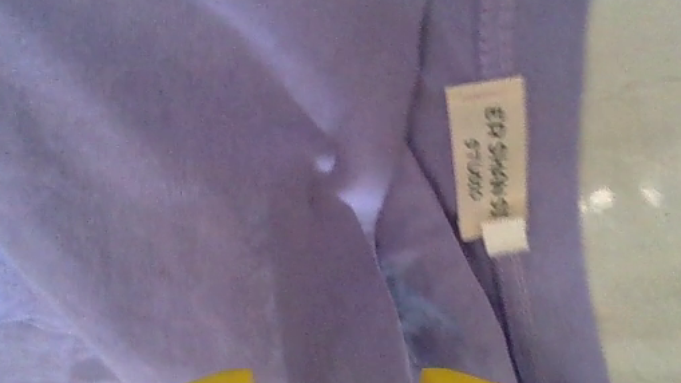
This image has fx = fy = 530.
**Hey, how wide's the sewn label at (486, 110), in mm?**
roughly 17 mm

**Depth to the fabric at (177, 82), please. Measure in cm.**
It's about 13.0 cm away.

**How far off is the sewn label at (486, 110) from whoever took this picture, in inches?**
About 4.7 in.

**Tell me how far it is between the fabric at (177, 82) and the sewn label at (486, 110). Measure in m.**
Somewhere around 0.075 m.

